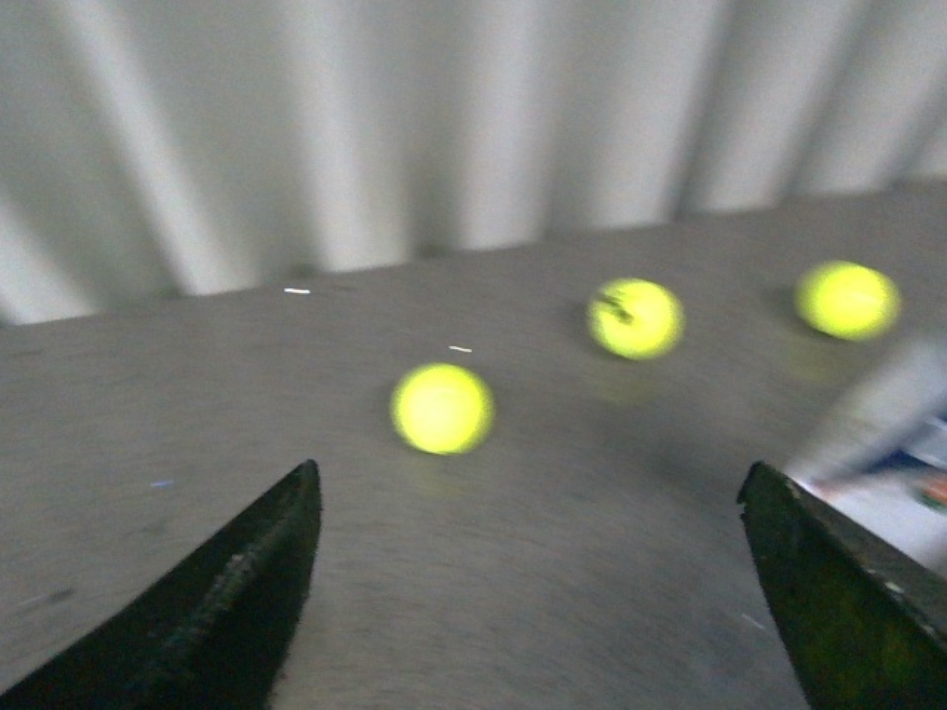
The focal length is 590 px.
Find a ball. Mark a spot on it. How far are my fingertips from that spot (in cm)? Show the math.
Where the fingertips would meet: pixel (524, 487), depth ≈ 10.2 cm
Ball: pixel (441, 406), depth ≈ 42.1 cm
Ahead = object depth − fingertip depth = 42.1 − 10.2 = 31.9 cm
Right of the fingertips ≈ -3.1 cm
Down from the fingertips ≈ 0.9 cm
Total distance = √(ahead² + right² + down²) = √(31.9² + (-3.1)² + 0.9²) = 32.1 cm
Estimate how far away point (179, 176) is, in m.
0.487
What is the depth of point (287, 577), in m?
0.087
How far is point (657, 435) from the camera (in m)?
0.474
